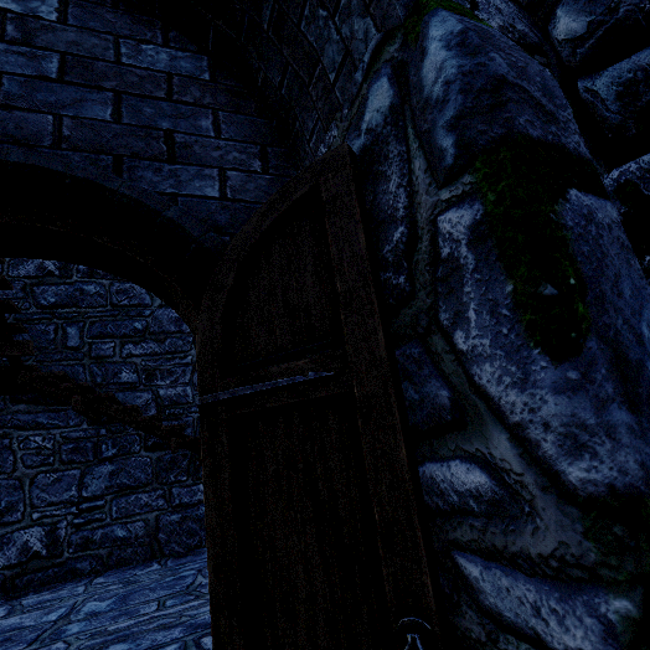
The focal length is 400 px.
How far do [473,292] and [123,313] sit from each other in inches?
339

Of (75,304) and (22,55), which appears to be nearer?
(22,55)

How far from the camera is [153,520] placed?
7.40m

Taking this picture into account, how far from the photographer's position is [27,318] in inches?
303

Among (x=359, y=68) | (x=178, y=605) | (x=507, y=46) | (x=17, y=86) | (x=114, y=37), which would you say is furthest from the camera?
(x=178, y=605)

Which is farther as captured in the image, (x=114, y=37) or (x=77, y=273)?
(x=77, y=273)

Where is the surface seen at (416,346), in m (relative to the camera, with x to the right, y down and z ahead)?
(0.29, 0.07, 1.24)

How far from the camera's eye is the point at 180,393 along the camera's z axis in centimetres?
822

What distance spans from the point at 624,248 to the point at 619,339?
0.88 ft

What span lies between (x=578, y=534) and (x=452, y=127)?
1.01 meters

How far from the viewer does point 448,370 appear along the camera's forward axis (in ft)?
3.61

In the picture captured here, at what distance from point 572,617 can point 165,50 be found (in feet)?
9.26

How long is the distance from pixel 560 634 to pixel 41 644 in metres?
5.63

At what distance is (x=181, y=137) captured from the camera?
2.02 metres

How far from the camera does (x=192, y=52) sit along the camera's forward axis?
86.9 inches

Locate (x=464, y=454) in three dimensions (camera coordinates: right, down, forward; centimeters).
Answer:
(37, 34, 105)

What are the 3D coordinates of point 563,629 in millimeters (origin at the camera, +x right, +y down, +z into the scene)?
(486, 618, 805)

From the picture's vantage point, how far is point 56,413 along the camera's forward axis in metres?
7.39

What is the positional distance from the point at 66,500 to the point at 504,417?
8.37 meters

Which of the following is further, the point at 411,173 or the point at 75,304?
the point at 75,304

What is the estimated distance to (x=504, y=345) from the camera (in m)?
0.93

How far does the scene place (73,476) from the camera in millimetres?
7191

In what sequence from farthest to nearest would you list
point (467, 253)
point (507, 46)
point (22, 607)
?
point (22, 607), point (507, 46), point (467, 253)
